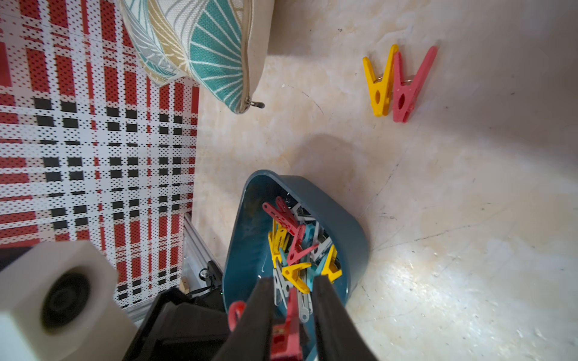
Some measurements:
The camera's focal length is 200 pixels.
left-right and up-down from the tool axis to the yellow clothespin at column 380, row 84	7.4cm to the right / 7.7cm up.
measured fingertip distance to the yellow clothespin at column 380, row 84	17.2cm.
